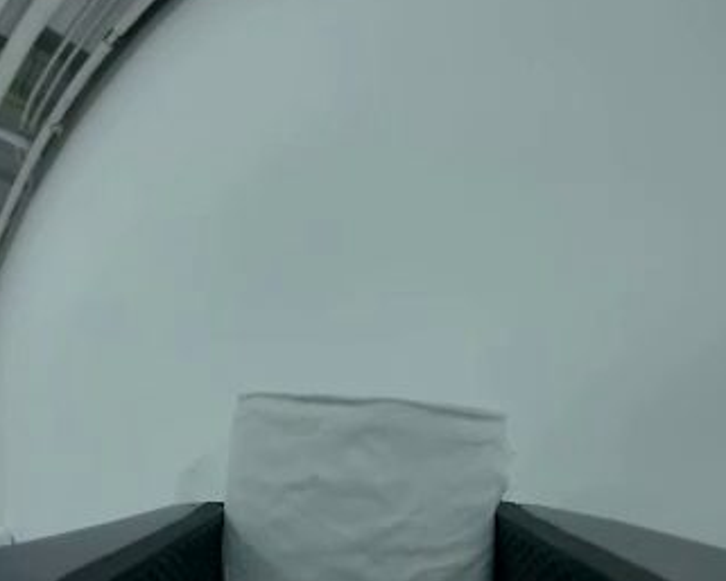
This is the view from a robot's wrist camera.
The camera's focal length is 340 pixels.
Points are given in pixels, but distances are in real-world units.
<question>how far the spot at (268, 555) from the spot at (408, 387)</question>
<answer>About 6.1 inches.</answer>
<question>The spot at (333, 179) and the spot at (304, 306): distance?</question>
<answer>About 4.3 inches.</answer>
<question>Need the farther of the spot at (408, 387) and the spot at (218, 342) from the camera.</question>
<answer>The spot at (218, 342).</answer>
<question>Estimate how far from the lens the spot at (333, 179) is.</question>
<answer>About 11.1 inches.</answer>
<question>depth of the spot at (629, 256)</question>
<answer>About 6.7 inches.</answer>
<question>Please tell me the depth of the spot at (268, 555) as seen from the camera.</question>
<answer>About 2.6 inches.</answer>
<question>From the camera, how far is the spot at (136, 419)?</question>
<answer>About 13.4 inches.</answer>
